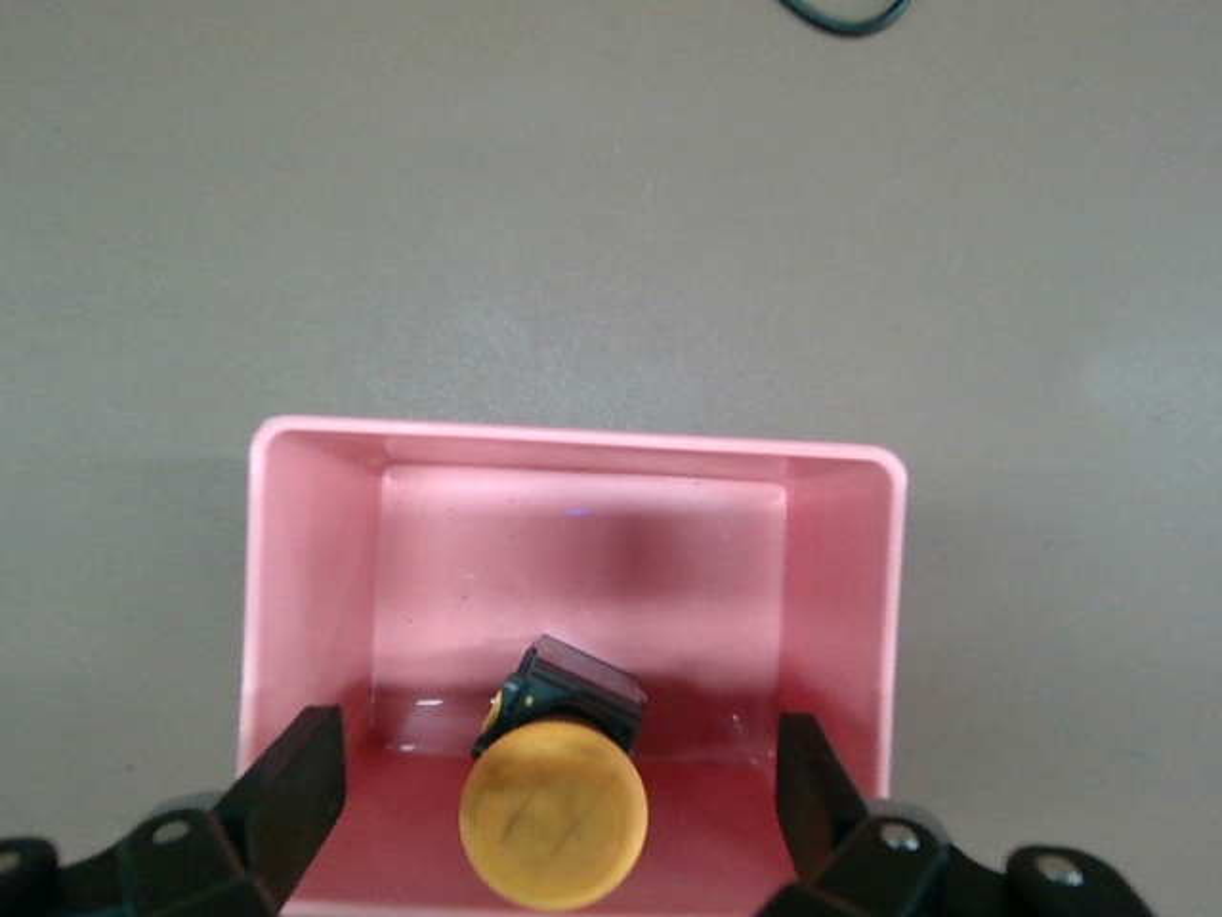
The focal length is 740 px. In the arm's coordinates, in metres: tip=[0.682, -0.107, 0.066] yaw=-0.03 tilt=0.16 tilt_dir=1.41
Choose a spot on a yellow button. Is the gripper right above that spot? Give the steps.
Yellow button: at (554, 812)
Spot straight below the gripper: (567, 730)
Offset right in the picture ≈ -0.002 m
Offset up in the picture ≈ -0.011 m
Picture right, in the arm's axes = (cos(yaw), sin(yaw)) = (cos(-0.03), sin(-0.03)) = (1.000, -0.030)
Picture up, in the arm's axes = (-sin(yaw), cos(yaw)) = (0.030, 1.000)
Move = offset right × picture right + offset up × picture up = -0.002 × (1.000, -0.030) + (-0.011) × (0.030, 1.000) = (-0.002, -0.011) m
Target = tip + move = (0.682, -0.107) + (-0.002, -0.011) = (0.680, -0.118) m
Distance to move = √((-0.002)² + (-0.011)²) = 0.011 m
Lined up (within 0.02 m)? 0.011 < 0.02, so yes
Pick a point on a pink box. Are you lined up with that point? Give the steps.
Pink box: at (722, 568)
Spot straight below the gripper: (567, 730)
Offset right in the picture ≈ 0.047 m
Offset up in the picture ≈ 0.028 m
Picture right, in the arm's axes = (cos(yaw), sin(yaw)) = (cos(-0.03), sin(-0.03)) = (1.000, -0.030)
Picture up, in the arm's axes = (-sin(yaw), cos(yaw)) = (0.030, 1.000)
Move = offset right × picture right + offset up × picture up = 0.047 × (1.000, -0.030) + 0.028 × (0.030, 1.000) = (0.048, 0.027) m
Target = tip + move = (0.682, -0.107) + (0.048, 0.027) = (0.730, -0.080) m
Distance to move = √(0.048² + 0.027²) = 0.055 m
Lined up (within 0.02 m)? 0.055 ≥ 0.02, so no
